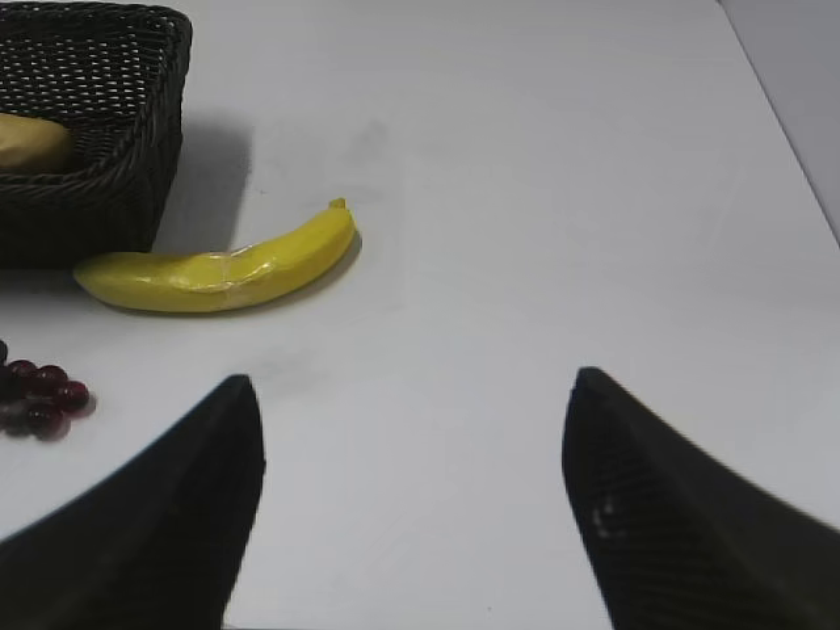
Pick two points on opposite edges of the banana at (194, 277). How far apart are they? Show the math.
Actual size ≈ 16.4 cm
Edges: (100, 300), (355, 238)
Size in pixels = √((355 - 100)² + (300 - 238)²) = 262 px
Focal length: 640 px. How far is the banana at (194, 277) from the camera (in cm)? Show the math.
Distance from the camera = focal length · actual size / size in pixels = 640 · 16.4 / 262 = 40.1 cm
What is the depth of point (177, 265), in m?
0.40
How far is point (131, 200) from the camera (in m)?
0.39
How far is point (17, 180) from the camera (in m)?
0.36
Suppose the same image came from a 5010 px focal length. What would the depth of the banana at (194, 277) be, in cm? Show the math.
Distance from the camera = focal length · actual size / size in pixels = 5010 · 16.4 / 262 = 313.6 cm
